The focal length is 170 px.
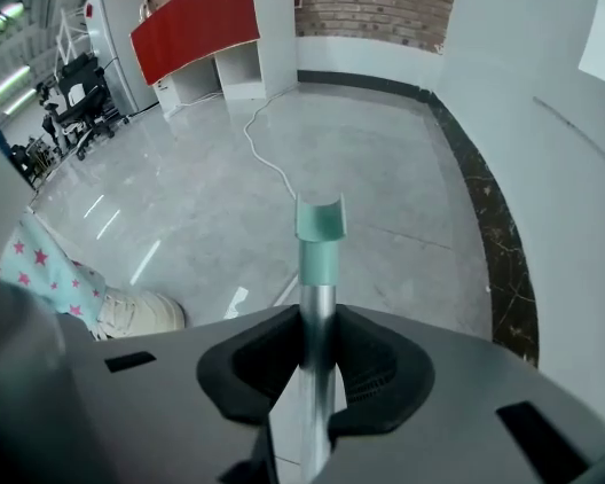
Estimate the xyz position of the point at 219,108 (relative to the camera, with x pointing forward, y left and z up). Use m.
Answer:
(0.788, 0.507, 0.755)

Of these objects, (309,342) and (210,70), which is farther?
(210,70)

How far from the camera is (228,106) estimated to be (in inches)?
31.00

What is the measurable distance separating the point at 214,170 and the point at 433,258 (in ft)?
1.939

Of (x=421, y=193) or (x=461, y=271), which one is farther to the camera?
(x=421, y=193)

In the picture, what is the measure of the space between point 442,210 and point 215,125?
0.916m

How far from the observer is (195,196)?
1.341 ft

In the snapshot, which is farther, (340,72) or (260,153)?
(340,72)

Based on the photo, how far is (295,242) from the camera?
12.63 inches

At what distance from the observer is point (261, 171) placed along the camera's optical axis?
0.435 metres

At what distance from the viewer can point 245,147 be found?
1.667ft

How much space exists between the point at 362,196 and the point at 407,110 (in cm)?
76.8

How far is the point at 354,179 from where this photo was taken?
39.4cm

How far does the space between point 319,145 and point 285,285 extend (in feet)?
1.406

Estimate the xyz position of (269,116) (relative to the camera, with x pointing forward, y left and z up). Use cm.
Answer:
(63.7, 15.5, 54.2)

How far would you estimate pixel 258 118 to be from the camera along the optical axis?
0.635 metres

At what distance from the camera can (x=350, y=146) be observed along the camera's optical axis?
1.553 ft
